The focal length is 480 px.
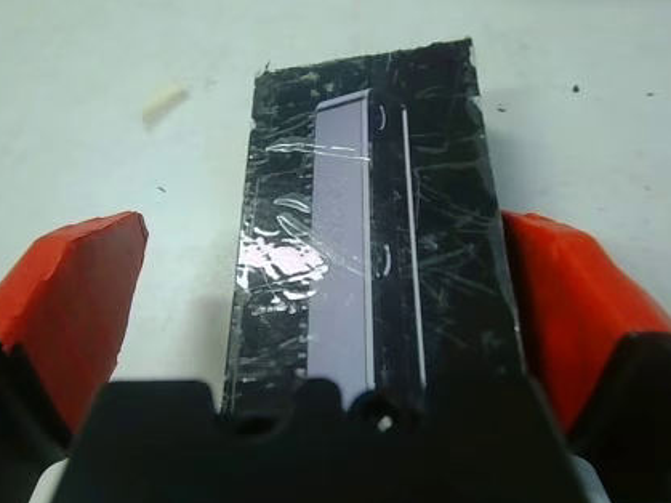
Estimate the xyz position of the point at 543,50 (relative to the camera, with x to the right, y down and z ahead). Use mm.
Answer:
(60, -58, 144)

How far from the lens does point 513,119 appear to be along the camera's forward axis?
5.37 inches

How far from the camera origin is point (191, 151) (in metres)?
0.153

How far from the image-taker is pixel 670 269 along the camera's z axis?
0.109 meters

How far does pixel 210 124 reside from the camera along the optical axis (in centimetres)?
15.7

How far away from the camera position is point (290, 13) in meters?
0.175

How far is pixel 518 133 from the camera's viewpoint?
5.28 inches

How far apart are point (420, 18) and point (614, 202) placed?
0.087 m

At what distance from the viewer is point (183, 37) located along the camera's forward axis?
7.06 inches

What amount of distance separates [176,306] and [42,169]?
0.256 ft

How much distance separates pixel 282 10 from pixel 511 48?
0.267ft

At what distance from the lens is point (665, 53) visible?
0.135 metres

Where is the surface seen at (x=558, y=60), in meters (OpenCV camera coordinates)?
(0.063, -0.054, 0.141)

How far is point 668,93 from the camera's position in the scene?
129mm

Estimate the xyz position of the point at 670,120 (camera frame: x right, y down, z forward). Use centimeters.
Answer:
(8.4, -3.3, 12.5)
